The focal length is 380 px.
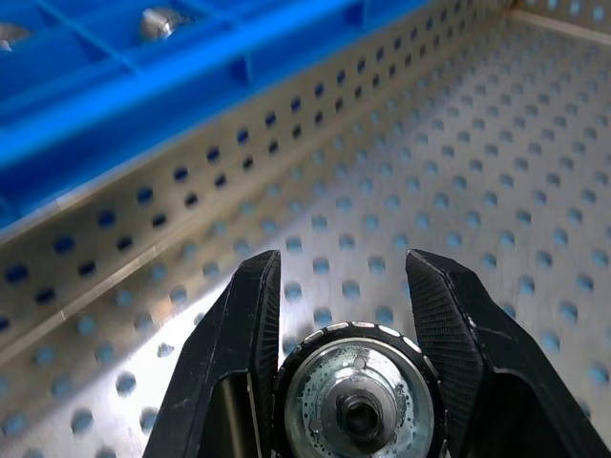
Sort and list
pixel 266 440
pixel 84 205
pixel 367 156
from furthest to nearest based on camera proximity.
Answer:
pixel 367 156, pixel 84 205, pixel 266 440

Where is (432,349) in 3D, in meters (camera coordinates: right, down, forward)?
(0.029, 0.026, 0.080)

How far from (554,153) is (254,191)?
157mm

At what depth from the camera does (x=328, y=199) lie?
0.580ft

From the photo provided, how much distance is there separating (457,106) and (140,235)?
187mm

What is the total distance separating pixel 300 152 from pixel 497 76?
0.484ft

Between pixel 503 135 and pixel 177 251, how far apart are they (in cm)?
18.0

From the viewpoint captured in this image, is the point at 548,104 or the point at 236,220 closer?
the point at 236,220

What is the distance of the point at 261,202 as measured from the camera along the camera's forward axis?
0.174 meters

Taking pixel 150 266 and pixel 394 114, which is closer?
pixel 150 266

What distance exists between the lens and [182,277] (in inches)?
6.02

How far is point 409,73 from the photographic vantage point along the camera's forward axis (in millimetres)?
226

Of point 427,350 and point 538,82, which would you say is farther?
point 538,82

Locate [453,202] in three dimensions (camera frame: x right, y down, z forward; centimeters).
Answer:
(7.2, -1.3, 17.4)

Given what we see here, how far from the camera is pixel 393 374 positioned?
3.06 inches

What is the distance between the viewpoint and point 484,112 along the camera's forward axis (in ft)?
0.704

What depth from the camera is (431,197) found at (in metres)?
0.177

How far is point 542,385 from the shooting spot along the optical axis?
56mm

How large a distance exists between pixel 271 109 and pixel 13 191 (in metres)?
0.099

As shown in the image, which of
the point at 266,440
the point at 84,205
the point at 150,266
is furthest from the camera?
the point at 150,266

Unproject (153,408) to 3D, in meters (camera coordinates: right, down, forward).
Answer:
(-0.049, 0.059, 0.122)

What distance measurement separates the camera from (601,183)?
0.586 ft

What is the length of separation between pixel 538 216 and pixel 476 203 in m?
0.027
